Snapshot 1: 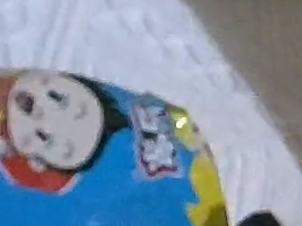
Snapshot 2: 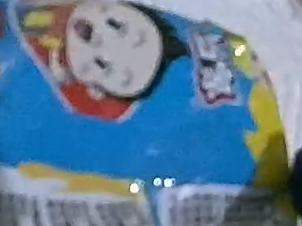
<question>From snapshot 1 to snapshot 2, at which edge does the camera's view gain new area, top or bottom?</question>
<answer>Bottom</answer>
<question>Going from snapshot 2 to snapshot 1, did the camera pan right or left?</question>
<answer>Right</answer>
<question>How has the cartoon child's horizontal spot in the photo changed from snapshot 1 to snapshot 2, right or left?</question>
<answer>Right</answer>
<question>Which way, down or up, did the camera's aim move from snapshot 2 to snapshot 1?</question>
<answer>Up</answer>
